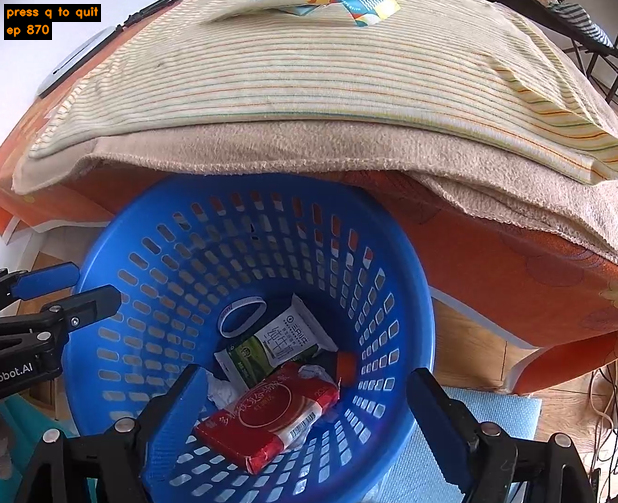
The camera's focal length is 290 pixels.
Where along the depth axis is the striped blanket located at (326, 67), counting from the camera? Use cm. 14.6 centimeters.
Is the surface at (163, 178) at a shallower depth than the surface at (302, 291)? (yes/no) Yes.
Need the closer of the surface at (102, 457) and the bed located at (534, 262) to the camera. The surface at (102, 457).
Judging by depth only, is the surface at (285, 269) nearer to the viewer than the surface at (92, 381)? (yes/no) No.
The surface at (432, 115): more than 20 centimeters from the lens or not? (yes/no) No.
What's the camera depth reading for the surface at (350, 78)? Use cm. 13.8 centimeters.
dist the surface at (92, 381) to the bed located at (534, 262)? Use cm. 32.2 centimeters.
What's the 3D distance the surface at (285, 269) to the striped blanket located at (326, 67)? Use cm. 23.5 centimeters.
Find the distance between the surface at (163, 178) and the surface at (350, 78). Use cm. 14.9 centimeters.
